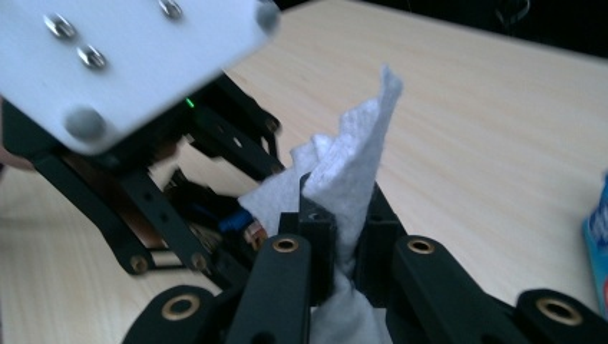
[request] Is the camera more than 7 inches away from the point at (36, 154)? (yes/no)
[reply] no
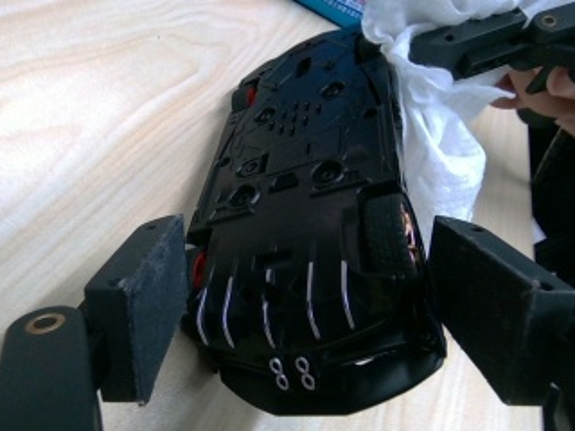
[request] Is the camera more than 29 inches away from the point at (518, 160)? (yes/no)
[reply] no
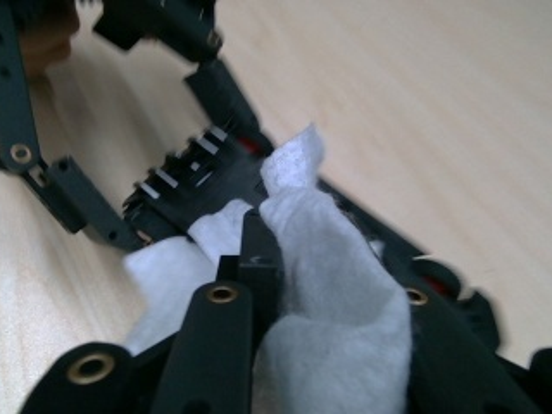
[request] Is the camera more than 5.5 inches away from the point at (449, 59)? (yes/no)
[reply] yes
